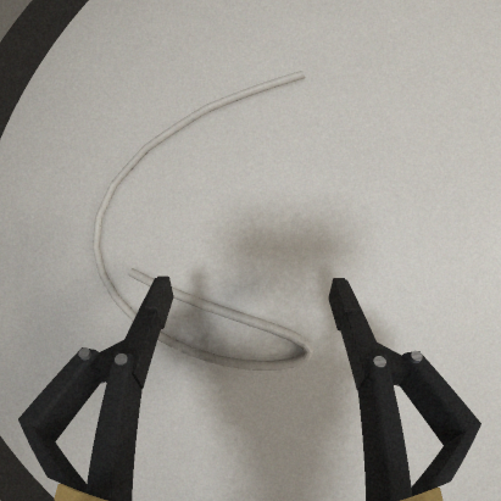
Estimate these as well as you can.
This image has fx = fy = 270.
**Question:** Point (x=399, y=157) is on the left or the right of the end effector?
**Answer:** Right.

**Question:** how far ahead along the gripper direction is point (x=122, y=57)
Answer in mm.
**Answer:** 198 mm.

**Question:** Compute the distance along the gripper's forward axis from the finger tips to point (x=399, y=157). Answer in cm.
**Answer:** 7.1 cm.

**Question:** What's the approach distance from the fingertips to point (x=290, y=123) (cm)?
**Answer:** 9.9 cm.

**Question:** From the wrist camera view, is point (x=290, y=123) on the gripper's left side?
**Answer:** No.

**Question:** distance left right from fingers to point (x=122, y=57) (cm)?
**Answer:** Left 13.8 cm.

